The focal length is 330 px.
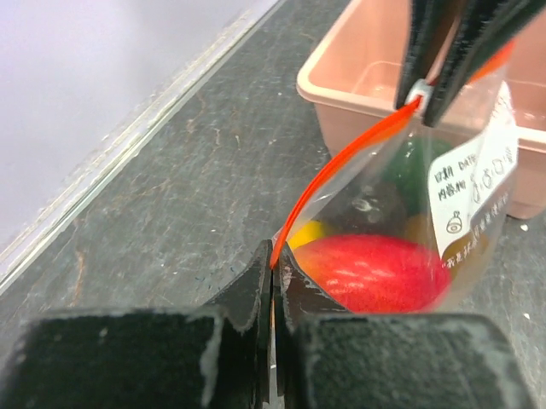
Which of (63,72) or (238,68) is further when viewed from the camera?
(238,68)

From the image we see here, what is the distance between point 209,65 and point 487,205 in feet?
1.929

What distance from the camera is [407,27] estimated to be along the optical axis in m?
0.418

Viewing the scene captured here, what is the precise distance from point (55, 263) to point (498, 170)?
54.3 cm

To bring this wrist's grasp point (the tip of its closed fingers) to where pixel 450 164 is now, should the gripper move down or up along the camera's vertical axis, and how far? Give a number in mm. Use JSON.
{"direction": "up", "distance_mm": 41}

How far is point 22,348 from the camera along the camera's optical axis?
0.103 feet

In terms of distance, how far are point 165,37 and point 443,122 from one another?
0.557 meters

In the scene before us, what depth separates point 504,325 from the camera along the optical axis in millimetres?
315

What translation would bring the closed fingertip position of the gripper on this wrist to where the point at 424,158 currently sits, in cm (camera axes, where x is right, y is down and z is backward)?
(7.9, -4.3, -2.6)

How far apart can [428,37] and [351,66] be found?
32.8 cm

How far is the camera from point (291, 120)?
0.525 m

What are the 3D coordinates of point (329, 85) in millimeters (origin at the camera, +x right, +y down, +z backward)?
(62, -144, -403)

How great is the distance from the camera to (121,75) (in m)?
0.543

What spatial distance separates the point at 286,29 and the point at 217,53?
0.146 meters

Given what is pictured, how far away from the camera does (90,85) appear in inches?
20.00

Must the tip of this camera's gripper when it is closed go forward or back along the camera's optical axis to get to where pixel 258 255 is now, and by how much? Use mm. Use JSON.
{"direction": "back", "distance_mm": 25}

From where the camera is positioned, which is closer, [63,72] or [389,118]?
[389,118]

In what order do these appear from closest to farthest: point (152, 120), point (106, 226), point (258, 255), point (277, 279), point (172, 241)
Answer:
point (277, 279)
point (258, 255)
point (172, 241)
point (106, 226)
point (152, 120)

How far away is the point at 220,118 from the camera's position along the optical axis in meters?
0.565

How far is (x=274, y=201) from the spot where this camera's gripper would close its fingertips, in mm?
302

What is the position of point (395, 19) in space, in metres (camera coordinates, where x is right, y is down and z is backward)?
(0.148, -0.233, -0.416)

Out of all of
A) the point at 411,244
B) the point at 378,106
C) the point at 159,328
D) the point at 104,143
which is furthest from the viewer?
the point at 104,143

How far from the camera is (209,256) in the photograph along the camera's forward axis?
1.402 ft

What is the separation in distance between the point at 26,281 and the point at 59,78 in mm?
294

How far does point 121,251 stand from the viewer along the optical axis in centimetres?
46.1

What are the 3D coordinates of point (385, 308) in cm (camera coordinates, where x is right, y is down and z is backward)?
(5.8, 5.6, -17.9)

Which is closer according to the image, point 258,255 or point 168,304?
point 258,255
